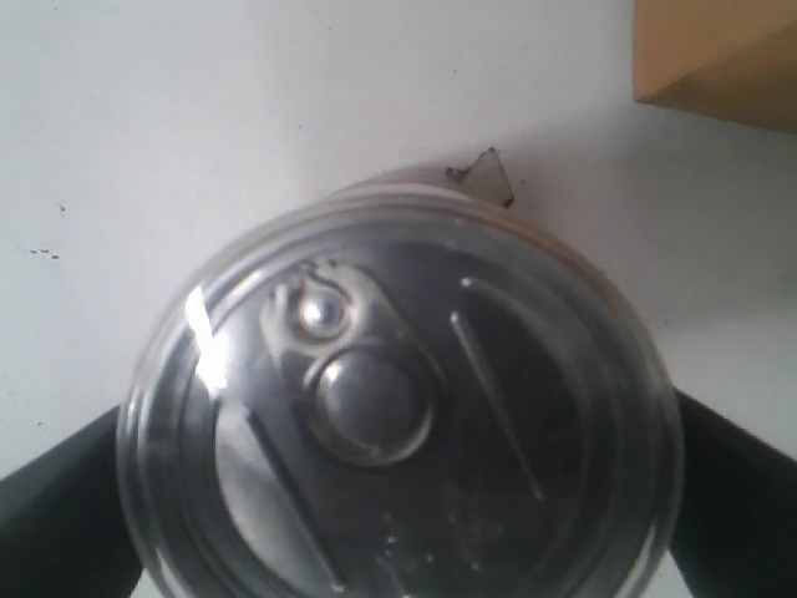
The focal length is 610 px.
| claw tip to the silver-topped dark can at (400, 412) distance | 40 millimetres |
